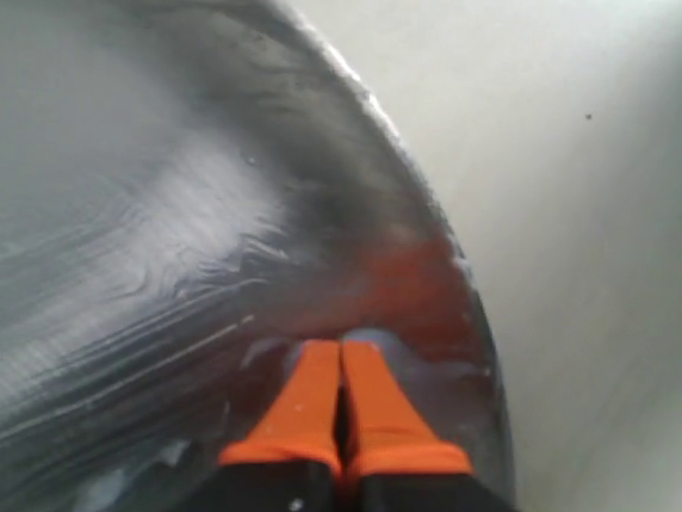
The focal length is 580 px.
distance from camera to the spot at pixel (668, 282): 16cm
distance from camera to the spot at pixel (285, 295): 13cm
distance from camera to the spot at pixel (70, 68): 11cm
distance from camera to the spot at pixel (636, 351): 15cm
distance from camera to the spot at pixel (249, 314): 12cm
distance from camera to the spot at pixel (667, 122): 15cm
